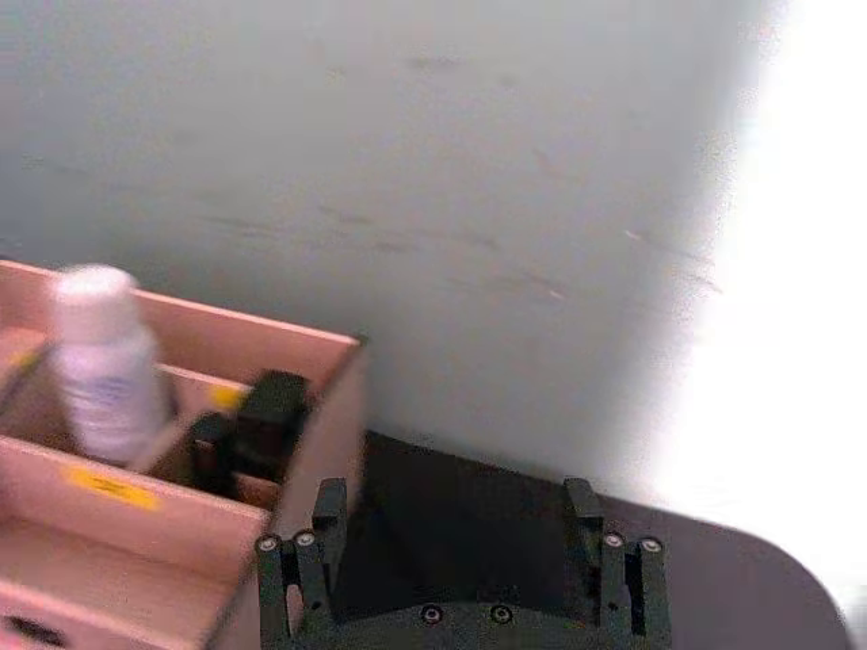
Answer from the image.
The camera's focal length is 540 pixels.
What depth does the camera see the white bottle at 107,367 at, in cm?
25.2 cm or so.

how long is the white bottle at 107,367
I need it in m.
Estimated 0.104 m.

